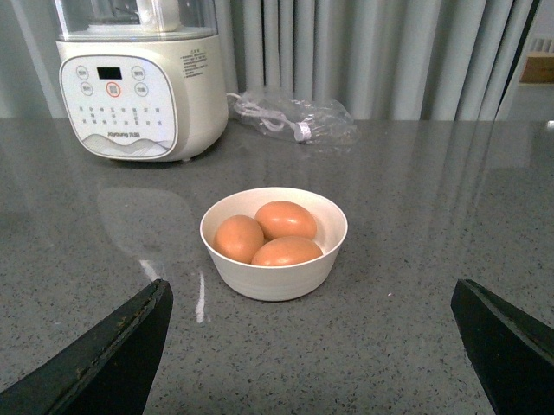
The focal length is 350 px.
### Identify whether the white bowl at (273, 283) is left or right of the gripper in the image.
That's left.

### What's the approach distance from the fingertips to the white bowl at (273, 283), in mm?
The white bowl at (273, 283) is 108 millimetres ahead.

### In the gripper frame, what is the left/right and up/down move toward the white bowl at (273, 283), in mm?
Move 11 millimetres to the left and 94 millimetres down.

